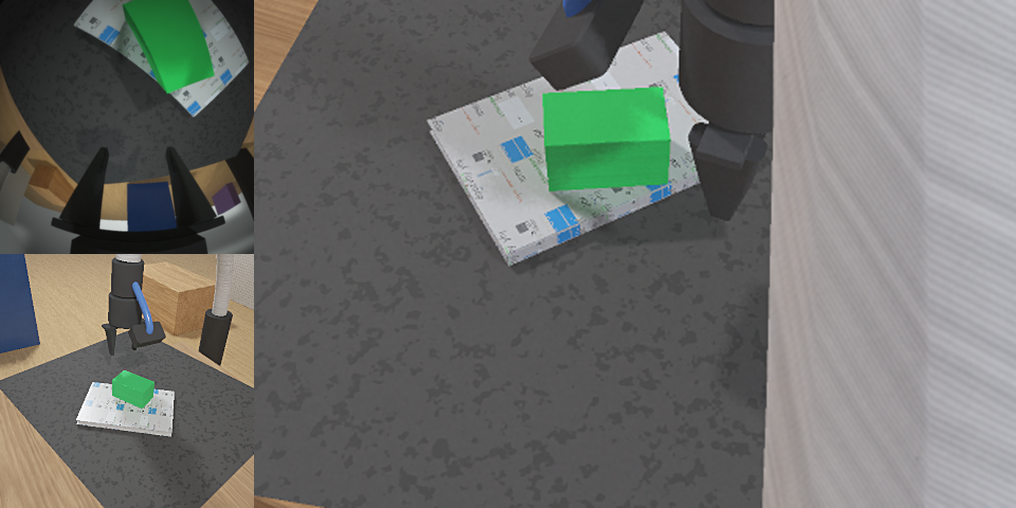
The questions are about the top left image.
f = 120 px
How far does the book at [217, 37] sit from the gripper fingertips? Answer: About 15.7 cm.
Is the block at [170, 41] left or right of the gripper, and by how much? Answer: 2.4 cm to the right.
